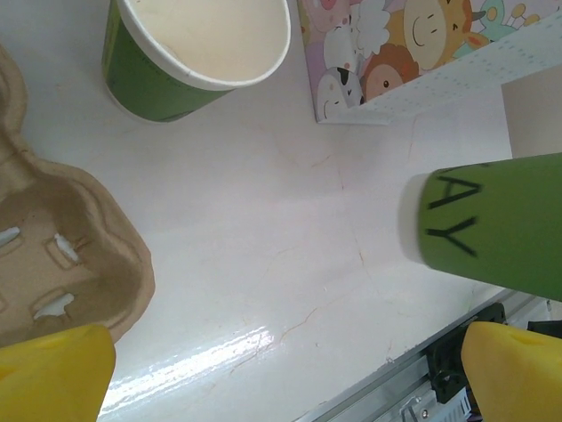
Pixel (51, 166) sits 17.4 cm from the camera.
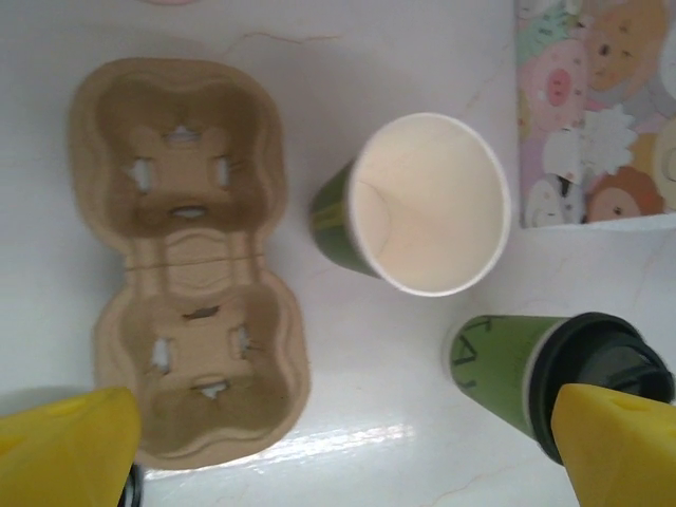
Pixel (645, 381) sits 22.5 cm from the camera.
